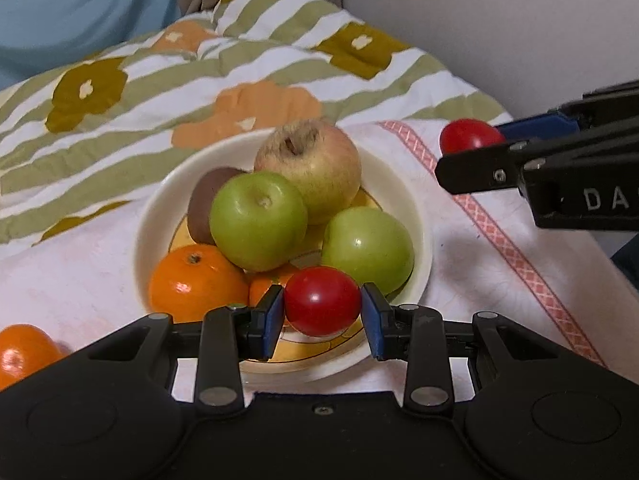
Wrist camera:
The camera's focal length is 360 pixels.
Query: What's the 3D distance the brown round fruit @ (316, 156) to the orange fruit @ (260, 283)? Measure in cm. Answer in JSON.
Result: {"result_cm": 8.4}
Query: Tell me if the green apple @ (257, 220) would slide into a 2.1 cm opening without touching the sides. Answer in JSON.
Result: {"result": false}
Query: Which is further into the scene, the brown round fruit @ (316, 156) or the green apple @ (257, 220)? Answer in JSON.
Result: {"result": "brown round fruit"}
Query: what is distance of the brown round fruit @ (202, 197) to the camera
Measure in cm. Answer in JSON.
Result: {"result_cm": 23.8}
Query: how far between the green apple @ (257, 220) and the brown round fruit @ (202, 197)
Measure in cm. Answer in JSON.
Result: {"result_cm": 7.9}
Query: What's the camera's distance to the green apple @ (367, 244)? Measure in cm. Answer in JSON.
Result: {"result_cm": 19.5}
